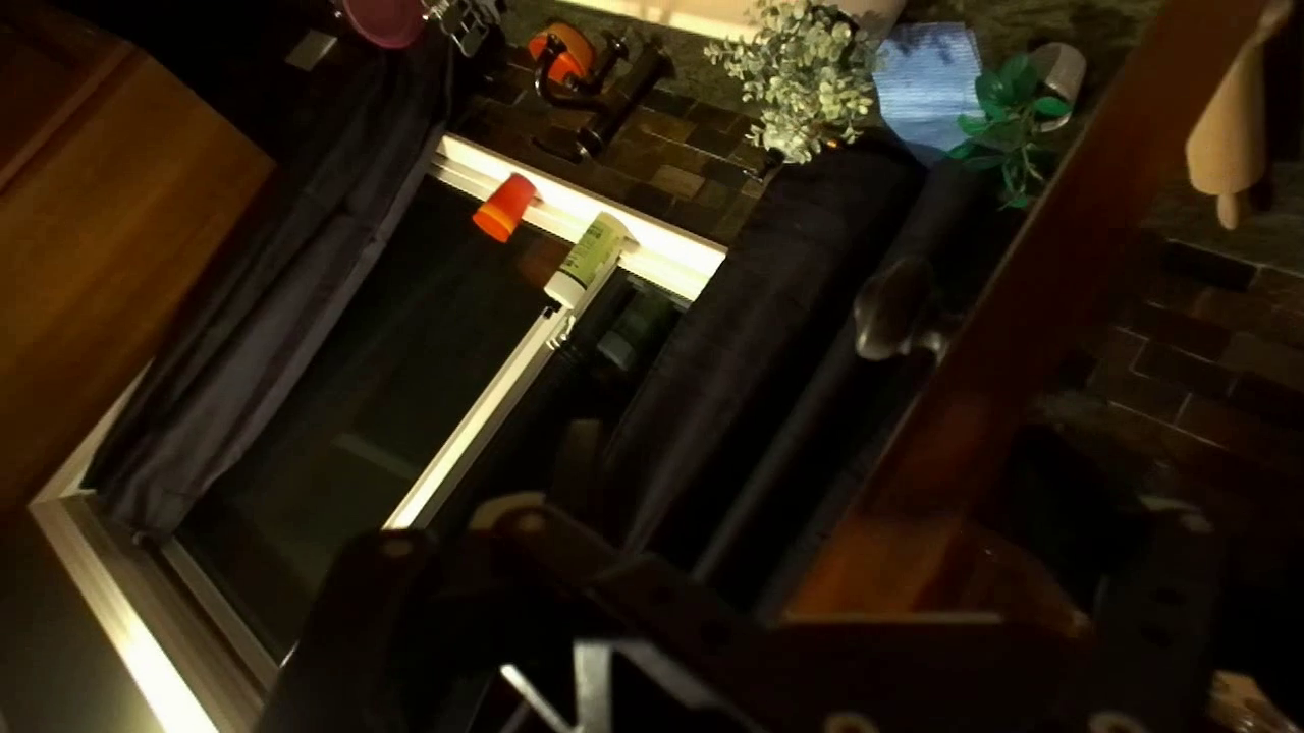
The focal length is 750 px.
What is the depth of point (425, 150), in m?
1.557
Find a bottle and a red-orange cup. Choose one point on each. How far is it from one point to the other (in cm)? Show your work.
Bottle: pixel (588, 261), depth ~ 131.4 cm
Red-orange cup: pixel (503, 206), depth ~ 143.3 cm
Difference in the image plane ~ 21.2 cm
Depth difference = 143.3 - 131.4 = 11.9 cm
Total distance = sqrt(difference in the image plane**2 + depth difference**2) = sqrt(21.2**2 + 11.9**2) = 24.3 cm
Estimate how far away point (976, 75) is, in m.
0.901
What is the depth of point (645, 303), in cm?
146.5
